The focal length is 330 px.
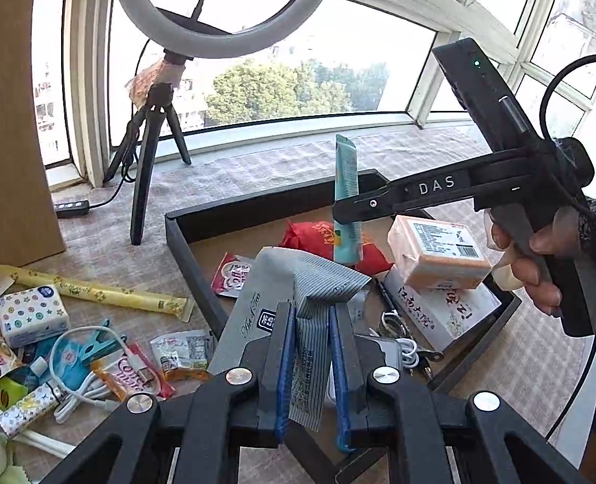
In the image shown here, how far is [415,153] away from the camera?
0.763 m

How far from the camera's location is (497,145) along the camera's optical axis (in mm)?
160

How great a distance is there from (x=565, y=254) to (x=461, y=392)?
0.232m

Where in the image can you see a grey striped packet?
(303, 281)

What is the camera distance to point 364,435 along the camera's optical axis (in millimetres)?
70

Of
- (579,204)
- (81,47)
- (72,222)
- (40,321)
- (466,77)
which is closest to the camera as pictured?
(579,204)

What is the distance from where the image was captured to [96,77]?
0.326 meters

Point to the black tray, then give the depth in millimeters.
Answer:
(233, 212), 400 millimeters

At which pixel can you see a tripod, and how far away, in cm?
(151,152), 34.7 cm

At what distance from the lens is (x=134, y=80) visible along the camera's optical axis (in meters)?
0.297

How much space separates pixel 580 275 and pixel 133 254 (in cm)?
42.8

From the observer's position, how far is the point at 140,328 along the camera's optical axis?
0.293 m

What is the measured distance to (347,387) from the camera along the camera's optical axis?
3.18 inches

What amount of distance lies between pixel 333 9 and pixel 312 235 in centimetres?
47.9

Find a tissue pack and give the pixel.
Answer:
(32, 318)

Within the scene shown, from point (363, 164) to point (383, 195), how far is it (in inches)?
18.72

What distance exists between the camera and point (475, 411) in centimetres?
6.4

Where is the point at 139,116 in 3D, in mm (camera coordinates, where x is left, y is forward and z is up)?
(196, 345, 151)

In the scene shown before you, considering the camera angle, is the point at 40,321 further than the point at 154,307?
No

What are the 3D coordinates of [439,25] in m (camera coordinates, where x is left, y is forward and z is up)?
(-0.375, 0.677, 0.581)

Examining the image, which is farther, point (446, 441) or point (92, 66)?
point (92, 66)
